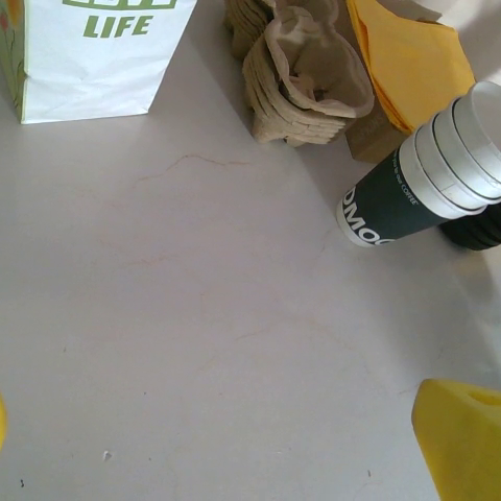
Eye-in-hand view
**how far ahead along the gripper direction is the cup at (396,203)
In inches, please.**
10.6 inches.

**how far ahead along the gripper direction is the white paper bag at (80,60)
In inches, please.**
9.1 inches.

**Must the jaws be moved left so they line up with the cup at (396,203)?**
No.

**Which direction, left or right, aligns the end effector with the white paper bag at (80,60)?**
Left.

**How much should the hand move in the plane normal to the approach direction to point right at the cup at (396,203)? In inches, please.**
6.5 inches right; 1.7 inches down.

